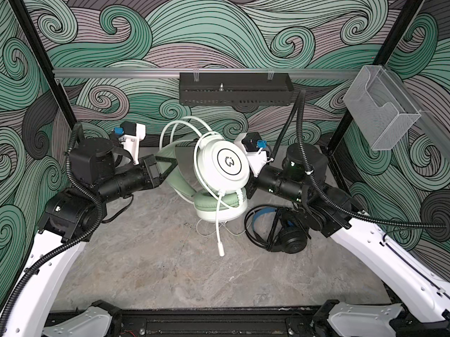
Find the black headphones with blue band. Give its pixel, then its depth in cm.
(283, 238), 86.7 cm
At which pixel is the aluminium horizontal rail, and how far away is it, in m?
(59, 74), 0.972 m
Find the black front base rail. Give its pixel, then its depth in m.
(274, 326), 0.767 m
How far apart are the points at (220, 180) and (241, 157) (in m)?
0.07
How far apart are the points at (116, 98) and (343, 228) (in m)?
0.96
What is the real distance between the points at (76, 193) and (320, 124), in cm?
111.2
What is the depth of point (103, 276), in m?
0.85
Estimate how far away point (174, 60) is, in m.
0.97
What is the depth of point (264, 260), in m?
0.90
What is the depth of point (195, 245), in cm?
93.1
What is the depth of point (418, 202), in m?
0.81
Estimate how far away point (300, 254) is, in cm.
90.4
